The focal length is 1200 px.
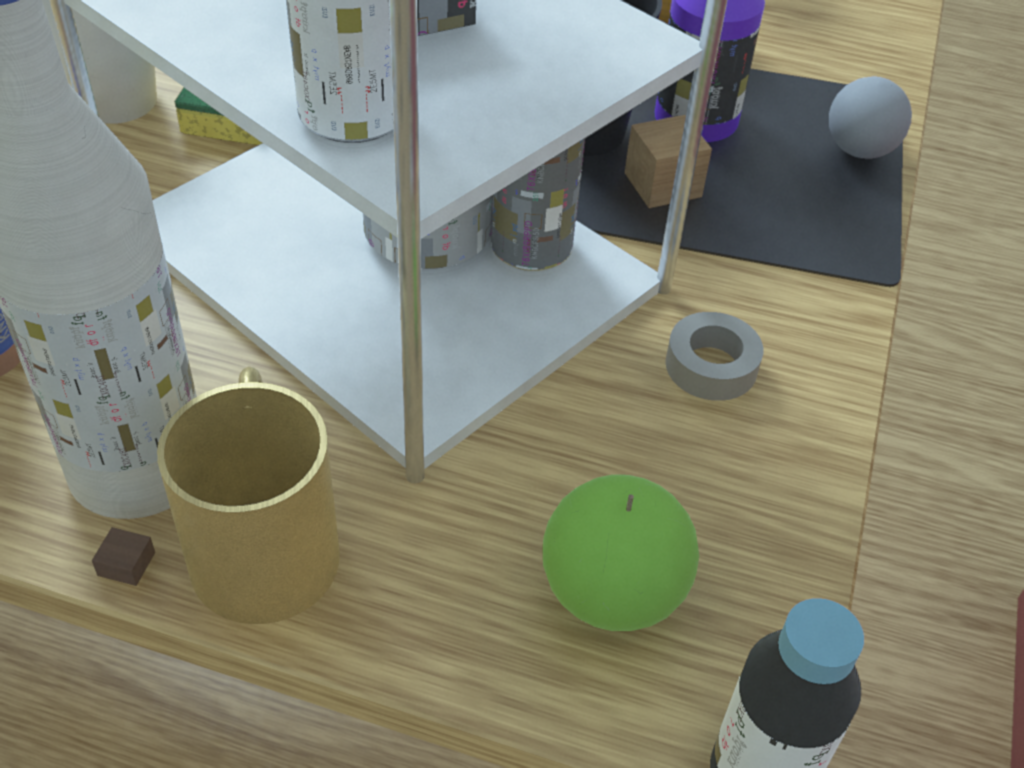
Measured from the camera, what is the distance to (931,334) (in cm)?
195.8

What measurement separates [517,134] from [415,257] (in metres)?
0.089

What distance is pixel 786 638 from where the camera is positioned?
459mm

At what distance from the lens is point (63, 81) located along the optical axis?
47.5cm

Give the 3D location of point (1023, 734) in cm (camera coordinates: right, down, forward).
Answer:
(61.5, 42.2, 144.0)

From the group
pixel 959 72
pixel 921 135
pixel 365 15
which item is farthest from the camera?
pixel 959 72

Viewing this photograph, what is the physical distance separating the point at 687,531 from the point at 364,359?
0.758 ft

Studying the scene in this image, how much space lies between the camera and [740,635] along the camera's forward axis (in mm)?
599

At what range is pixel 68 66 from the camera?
68.6 centimetres

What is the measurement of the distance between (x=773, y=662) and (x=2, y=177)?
1.193 ft

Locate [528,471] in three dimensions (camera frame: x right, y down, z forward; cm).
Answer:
(0.9, 4.8, 66.3)

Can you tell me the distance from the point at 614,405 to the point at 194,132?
375mm

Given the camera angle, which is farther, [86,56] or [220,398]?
[86,56]

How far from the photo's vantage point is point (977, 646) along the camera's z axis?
1.567 metres

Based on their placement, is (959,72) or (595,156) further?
(959,72)

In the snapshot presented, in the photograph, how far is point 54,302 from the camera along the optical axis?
20.21 inches

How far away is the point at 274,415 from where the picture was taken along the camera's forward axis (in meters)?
0.585
